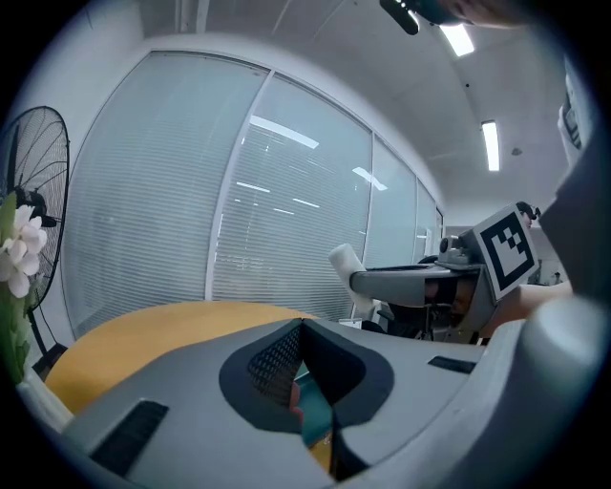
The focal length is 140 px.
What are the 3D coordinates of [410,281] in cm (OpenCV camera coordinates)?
(9.2, 3.2, 10.8)

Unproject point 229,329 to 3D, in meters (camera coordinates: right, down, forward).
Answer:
(-0.282, 0.316, 0.450)

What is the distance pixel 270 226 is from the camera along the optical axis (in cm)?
80.9

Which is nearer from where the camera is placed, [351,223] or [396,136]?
[351,223]

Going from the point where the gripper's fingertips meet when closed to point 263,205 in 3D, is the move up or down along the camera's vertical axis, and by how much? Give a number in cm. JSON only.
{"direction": "up", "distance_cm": 27.2}

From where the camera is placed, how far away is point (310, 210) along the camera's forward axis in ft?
3.062

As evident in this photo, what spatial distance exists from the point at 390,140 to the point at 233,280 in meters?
2.293

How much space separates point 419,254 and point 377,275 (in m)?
2.497

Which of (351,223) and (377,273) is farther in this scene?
(351,223)

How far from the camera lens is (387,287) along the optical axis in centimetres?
12.5

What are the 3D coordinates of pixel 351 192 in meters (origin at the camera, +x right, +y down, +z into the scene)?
(0.377, -0.431, 1.118)

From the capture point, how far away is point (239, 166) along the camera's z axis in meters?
0.694

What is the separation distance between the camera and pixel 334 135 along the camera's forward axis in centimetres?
100.9

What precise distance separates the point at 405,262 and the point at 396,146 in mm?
1581

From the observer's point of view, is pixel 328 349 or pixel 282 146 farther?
pixel 282 146

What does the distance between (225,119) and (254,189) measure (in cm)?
47.8

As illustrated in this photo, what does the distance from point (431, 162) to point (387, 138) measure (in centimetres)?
195.3

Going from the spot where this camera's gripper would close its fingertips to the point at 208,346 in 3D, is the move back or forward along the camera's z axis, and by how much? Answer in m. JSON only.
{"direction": "back", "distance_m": 0.052}

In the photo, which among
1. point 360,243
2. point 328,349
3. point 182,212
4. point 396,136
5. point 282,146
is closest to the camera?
point 328,349

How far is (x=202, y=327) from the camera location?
0.416 m

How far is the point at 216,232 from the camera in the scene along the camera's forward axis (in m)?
0.650

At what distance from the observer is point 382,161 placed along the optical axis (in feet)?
4.420

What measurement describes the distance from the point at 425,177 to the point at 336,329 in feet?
10.739

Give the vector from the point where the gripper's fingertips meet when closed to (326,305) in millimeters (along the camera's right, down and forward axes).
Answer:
(145, 411, 938)

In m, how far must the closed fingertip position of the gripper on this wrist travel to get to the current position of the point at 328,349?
0.041

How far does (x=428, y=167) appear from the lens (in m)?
2.209

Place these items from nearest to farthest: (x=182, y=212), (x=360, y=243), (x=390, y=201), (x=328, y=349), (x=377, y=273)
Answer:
(x=328, y=349), (x=377, y=273), (x=182, y=212), (x=360, y=243), (x=390, y=201)
